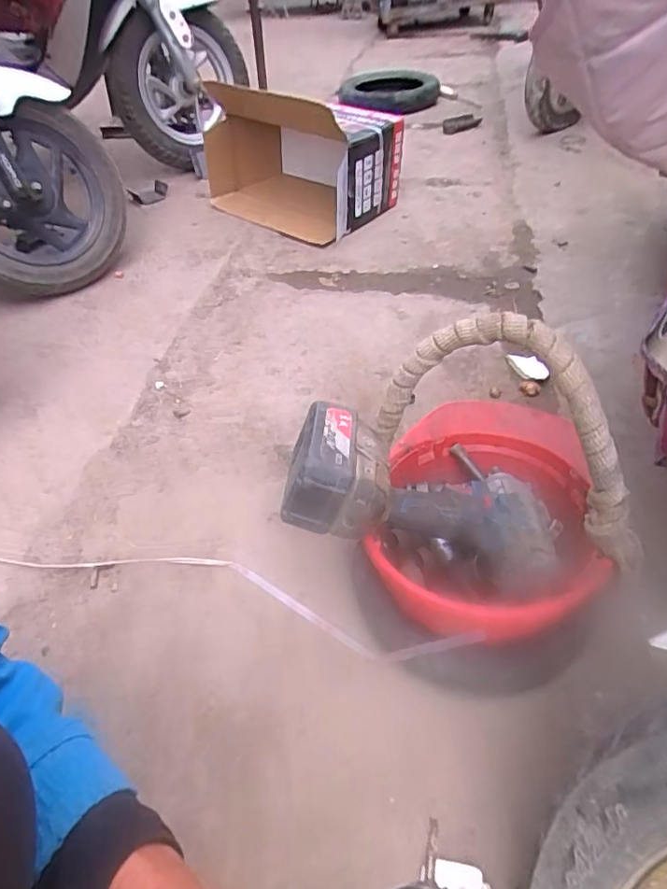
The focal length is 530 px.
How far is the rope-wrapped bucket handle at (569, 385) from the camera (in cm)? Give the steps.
Endpoints: (374, 461), (642, 552)
Actual size ≈ 22.6 cm
Size in the image = √((642 - 374)² + (552 - 461)²) = 283 px
Depth = focal length · actual size / size in the image = 530 · 22.6 / 283 = 42.3 cm
